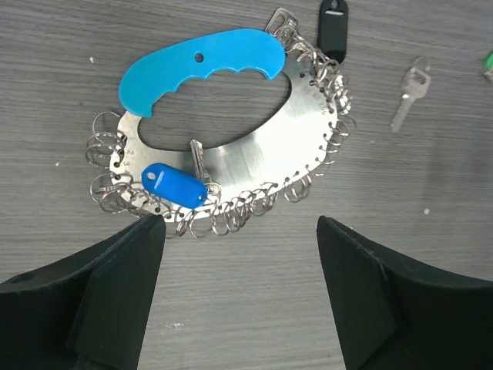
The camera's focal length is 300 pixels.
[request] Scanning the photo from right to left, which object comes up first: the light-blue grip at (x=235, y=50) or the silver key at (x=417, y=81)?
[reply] The silver key
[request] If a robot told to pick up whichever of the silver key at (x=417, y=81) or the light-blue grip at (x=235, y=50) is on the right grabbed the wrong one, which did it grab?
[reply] The light-blue grip
